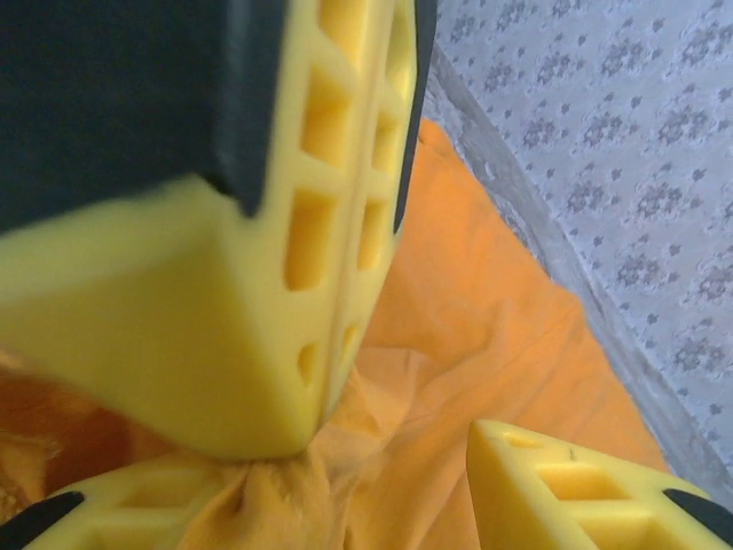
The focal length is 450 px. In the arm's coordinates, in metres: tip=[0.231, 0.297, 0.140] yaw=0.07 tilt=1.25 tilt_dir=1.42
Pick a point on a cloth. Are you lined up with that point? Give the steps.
Cloth: pixel (493, 322)
Spot straight below the gripper: (203, 546)
Error right in the image ≈ 0.182 m
Error up in the image ≈ 0.169 m
Image right, in the arm's axes = (cos(yaw), sin(yaw)) = (cos(0.07), sin(0.07)) = (0.998, 0.070)
Image up, in the arm's axes = (-sin(yaw), cos(yaw)) = (-0.070, 0.998)
Move = error right × image right + error up × image up = 0.182 × (0.998, 0.070) + 0.169 × (-0.070, 0.998) = (0.170, 0.181) m
Goal = tip + move = (0.231, 0.297) + (0.170, 0.181) = (0.401, 0.478) m
Distance to move = √(0.170² + 0.181²) = 0.248 m
Lined up (within 0.02 m)? 0.248 ≥ 0.02, so no
